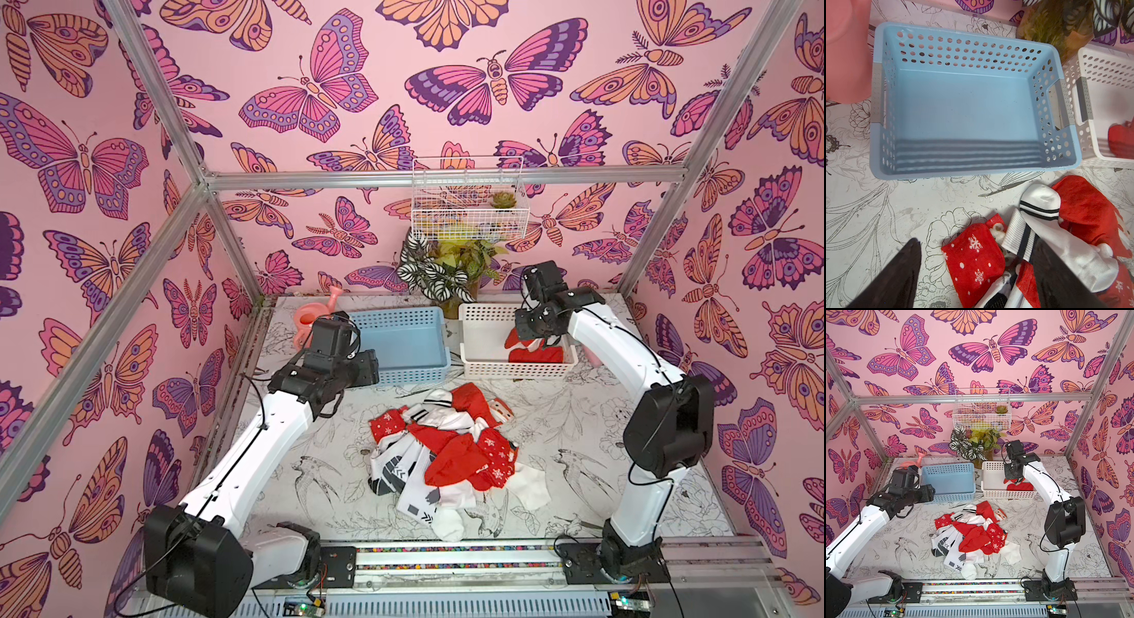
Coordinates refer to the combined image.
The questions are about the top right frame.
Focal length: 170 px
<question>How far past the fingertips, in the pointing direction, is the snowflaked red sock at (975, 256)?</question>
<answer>Something like 9.8 cm.</answer>
